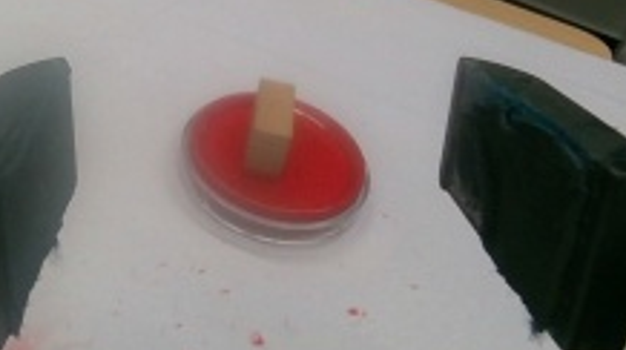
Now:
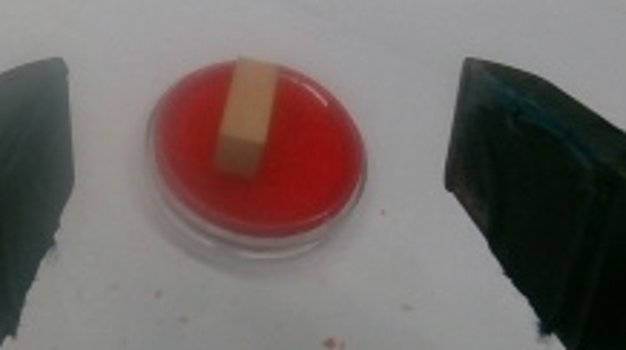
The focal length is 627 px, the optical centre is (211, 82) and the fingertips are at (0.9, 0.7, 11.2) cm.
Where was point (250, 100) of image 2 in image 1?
[276, 108]
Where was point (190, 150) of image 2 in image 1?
[224, 153]
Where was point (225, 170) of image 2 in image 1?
[254, 169]
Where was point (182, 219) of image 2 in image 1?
[217, 210]
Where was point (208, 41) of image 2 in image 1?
[222, 83]
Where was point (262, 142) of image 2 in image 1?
[289, 140]
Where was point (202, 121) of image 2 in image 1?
[231, 131]
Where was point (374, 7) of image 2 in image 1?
[357, 64]
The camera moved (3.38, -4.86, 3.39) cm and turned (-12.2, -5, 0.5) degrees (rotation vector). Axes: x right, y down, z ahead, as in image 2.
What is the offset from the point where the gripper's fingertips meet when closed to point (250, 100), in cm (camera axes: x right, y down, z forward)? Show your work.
Same point in image 1: (276, 108)
Lens distortion: small
Corrected for the turn = (276, 108) rotated by (12.2, 5, -0.5) degrees = (333, -28)
Parallax in y = -28 − 100 = -128 px
Pixels from centre = -28 − 82 = -110 px
Depth = (focal length × move down − pixels from centre × move ahead) / parallax = (627 × (-4.86) − (-110) × 3.39) / (-128) = (-3047.22 − (-372.9)) / (-128) = -2674.32 / (-128) = 20.9 cm
Right of the camera = (x − centre x) × depth / focal length = (250 − 211) × 20.9 / 627 = 1.3 cm
Down from the camera = (y − centre y) × depth / focal length = (100 − 82) × 20.9 / 627 = 0.6 cm
Offset = (right, down, depth) − fingertips = (1.3, 0.6, 20.9) − (0.9, 0.7, 11.2) = (0.4, -0.1, 9.7) cm
Between the fingers? no
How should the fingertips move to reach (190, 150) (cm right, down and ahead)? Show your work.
Same point in image 1: (224, 153)
Lens distortion: small
Corrected for the turn = (224, 153) rotated by (12.2, 5, -0.5) degrees = (279, 19)
Parallax in y = 19 − 150 = -131 px
Pixels from centre = 19 − 82 = -63 px
Depth = (focal length × move down − pixels from centre × move ahead) / parallax = (627 × (-4.86) − (-63) × 3.39) / (-131) = (-3047.22 − (-213.57)) / (-131) = -2833.65 / (-131) = 21.6 cm
Right of the camera = (x − centre x) × depth / focal length = (190 − 211) × 21.6 / 627 = -0.7 cm
Down from the camera = (y − centre y) × depth / focal length = (150 − 82) × 21.6 / 627 = 2.3 cm
Offset = (right, down, depth) − fingertips = (-0.7, 2.3, 21.6) − (0.9, 0.7, 11.2) = (-1.6, 1.6, 10.4) cm
Between the fingers? no
